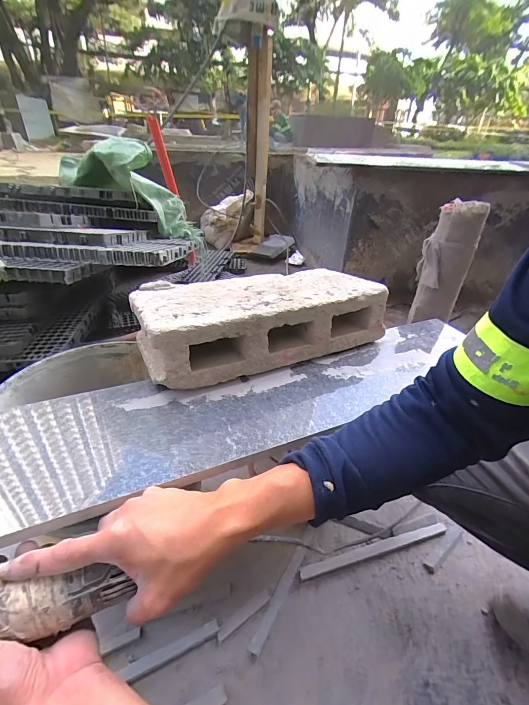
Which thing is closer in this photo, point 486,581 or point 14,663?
point 14,663

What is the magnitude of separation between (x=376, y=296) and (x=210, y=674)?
611mm

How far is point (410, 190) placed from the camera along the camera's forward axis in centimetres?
134.7

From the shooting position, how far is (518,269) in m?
0.26

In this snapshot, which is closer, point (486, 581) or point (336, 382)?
point (336, 382)

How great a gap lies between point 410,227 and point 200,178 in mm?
1675

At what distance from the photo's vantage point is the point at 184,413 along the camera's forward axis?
430 millimetres

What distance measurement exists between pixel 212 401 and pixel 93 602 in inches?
9.27

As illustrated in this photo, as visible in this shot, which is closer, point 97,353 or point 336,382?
point 336,382

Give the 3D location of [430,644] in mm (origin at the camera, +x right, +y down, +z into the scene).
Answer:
(257, 455, 519)

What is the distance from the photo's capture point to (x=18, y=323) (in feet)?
3.11

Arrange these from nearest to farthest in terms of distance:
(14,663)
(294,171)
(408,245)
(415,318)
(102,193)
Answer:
(14,663) → (415,318) → (102,193) → (408,245) → (294,171)

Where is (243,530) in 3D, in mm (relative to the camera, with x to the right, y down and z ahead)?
(-18, 146, 275)

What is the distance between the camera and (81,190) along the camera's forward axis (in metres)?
1.10

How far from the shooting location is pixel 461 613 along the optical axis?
0.56 meters

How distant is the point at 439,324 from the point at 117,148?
1.08 m

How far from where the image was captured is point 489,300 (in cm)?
165.9

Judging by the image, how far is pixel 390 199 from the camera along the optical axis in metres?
1.35

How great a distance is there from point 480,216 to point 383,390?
1.574 feet

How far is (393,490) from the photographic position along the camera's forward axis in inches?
12.13

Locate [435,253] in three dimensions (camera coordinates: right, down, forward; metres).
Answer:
(0.385, -0.223, 0.752)

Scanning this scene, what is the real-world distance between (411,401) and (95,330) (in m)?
1.17

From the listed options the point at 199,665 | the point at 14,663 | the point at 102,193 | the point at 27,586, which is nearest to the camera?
the point at 14,663
